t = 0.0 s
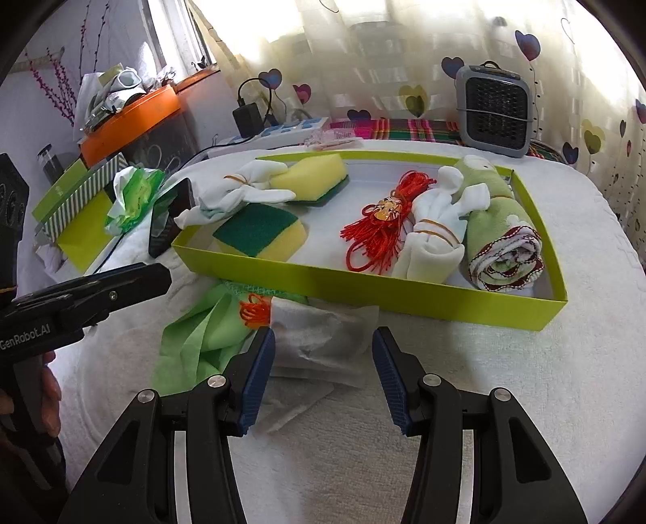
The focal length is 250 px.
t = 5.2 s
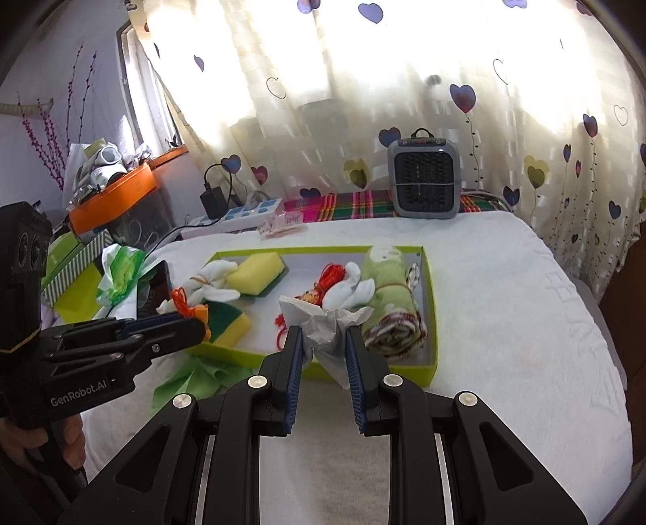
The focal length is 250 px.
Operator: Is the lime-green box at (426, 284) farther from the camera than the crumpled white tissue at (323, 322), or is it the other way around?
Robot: The lime-green box
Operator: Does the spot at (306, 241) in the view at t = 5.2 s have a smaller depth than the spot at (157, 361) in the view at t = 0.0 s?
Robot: No
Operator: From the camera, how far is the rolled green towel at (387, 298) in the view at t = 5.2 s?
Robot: 7.3 in
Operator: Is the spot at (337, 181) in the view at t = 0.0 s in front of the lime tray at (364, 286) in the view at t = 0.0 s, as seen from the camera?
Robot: No
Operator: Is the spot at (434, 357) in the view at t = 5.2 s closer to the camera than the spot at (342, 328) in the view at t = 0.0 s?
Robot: No
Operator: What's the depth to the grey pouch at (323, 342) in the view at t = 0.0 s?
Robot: 4.6 in
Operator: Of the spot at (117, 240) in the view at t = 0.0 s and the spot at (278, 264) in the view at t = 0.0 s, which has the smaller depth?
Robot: The spot at (278, 264) in the view at t = 0.0 s
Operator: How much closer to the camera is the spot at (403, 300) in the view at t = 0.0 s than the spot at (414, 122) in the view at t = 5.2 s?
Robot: 10.2 in
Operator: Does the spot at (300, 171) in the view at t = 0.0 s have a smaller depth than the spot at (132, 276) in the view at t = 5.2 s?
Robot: Yes
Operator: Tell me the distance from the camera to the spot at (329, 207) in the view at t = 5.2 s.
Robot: 19.3 in
